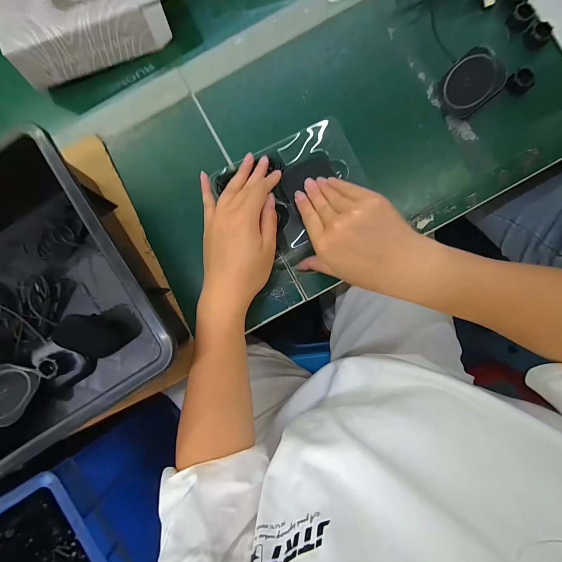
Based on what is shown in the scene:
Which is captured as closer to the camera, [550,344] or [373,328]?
[550,344]

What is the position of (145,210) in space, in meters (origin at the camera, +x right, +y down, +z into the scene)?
(-0.171, -0.089, 0.371)

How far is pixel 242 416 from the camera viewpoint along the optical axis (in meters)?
0.34

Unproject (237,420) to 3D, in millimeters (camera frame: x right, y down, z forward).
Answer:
(-48, 155, 329)

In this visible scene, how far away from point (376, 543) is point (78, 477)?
434 millimetres

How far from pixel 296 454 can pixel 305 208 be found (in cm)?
24.6

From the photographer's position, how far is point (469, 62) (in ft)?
1.08

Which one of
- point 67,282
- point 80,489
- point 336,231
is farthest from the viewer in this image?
point 80,489

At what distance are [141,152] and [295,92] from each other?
0.21 meters

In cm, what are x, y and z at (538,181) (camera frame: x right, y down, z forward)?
(45.8, -17.7, 52.5)

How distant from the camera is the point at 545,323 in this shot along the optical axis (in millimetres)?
274

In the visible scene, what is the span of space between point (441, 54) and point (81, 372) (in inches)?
22.90

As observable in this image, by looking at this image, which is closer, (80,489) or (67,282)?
(67,282)

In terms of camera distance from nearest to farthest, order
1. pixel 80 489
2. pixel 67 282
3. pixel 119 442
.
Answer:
1. pixel 67 282
2. pixel 80 489
3. pixel 119 442

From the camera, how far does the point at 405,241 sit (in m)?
0.25

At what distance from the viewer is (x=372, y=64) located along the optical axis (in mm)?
373

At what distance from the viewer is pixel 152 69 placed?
1.367 ft

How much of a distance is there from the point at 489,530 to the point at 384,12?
0.53m

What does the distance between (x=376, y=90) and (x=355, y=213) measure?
0.22 meters

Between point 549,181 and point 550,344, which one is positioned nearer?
point 550,344

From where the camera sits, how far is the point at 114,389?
26.5 cm

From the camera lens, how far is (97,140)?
374 mm

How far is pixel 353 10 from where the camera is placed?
0.38 meters
